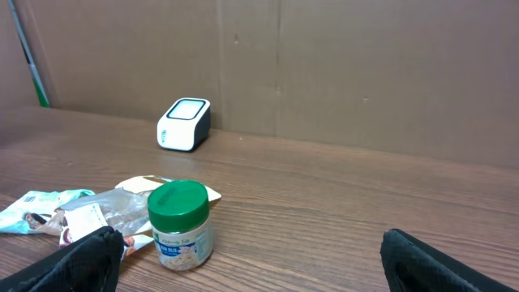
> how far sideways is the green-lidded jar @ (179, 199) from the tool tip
Left: 8.6 cm
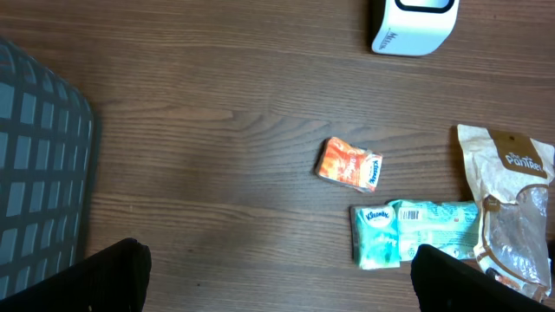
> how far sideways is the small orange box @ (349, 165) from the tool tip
Right: 8.7 cm
